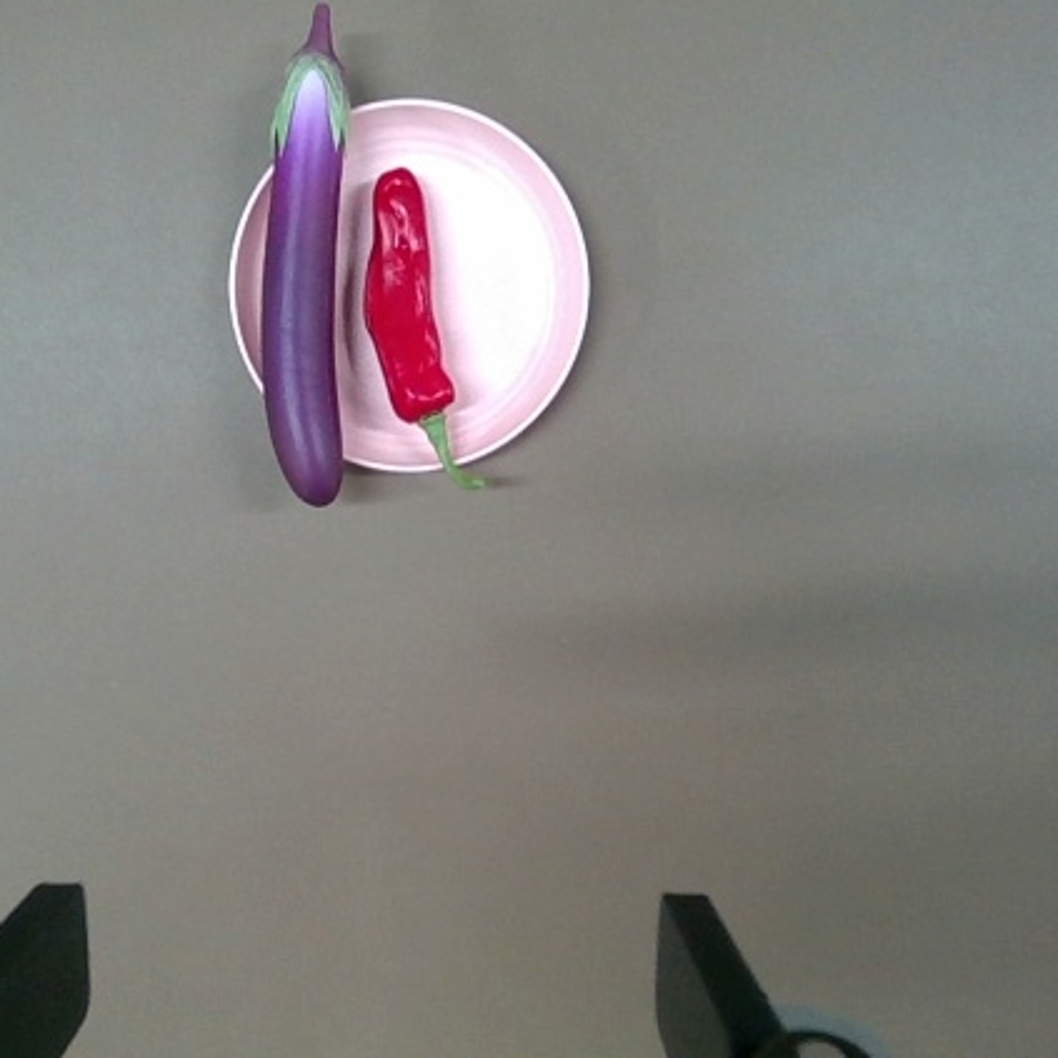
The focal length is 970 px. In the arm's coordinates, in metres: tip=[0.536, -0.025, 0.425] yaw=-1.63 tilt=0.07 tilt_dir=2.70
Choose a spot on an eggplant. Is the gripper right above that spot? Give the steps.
Eggplant: at (301, 301)
Going straight down, the gripper lands at: (437, 576)
Gap right in the picture ~ -0.065 m
Gap up in the picture ~ 0.154 m
Picture right, in the arm's axes = (cos(yaw), sin(yaw)) = (cos(-1.63), sin(-1.63)) = (-0.059, -0.998)
Picture up, in the arm's axes = (-sin(yaw), cos(yaw)) = (0.998, -0.059)
Move = gap right * picture right + gap up * picture up = -0.065 * (-0.059, -0.998) + 0.154 * (0.998, -0.059) = (0.158, 0.056) m
Target = tip + move = (0.536, -0.025) + (0.158, 0.056) = (0.694, 0.031) m
Length of the move = sqrt(0.158**2 + 0.056**2) = 0.168 m
Lined up (within 0.02 m)? 0.168 >= 0.02, so no
